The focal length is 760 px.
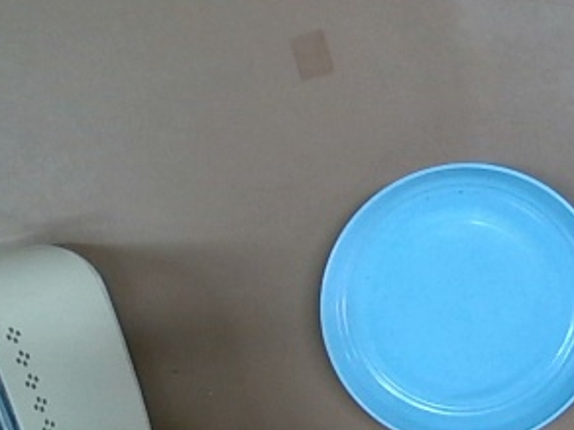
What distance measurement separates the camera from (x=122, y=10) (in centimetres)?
55.3

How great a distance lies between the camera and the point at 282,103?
0.54 metres

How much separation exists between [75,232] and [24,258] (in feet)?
0.22

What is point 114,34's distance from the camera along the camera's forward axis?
555mm

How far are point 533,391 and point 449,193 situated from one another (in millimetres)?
154

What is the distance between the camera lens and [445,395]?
1.730 ft

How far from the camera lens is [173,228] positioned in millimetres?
557

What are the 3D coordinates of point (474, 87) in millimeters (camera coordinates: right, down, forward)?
(129, -87, 520)

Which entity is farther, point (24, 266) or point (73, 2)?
point (73, 2)

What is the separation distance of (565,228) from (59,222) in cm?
35.5

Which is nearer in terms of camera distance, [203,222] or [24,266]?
[24,266]

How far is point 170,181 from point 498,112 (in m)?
0.23

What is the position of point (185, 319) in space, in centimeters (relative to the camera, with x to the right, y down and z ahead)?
(-7.2, 7.6, 56.0)

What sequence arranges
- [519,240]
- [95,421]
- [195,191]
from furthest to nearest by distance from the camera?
[195,191]
[519,240]
[95,421]

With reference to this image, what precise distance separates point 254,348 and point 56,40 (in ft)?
0.83

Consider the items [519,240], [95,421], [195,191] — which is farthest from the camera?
[195,191]

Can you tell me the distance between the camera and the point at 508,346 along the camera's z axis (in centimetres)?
51.9

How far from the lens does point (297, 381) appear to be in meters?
0.55

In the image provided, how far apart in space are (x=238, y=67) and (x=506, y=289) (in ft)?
0.79

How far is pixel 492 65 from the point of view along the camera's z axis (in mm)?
517

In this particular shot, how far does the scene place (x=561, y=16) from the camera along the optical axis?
1.669 feet

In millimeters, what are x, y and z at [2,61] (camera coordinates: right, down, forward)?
(-193, -103, 568)

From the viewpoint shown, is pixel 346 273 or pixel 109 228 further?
pixel 109 228
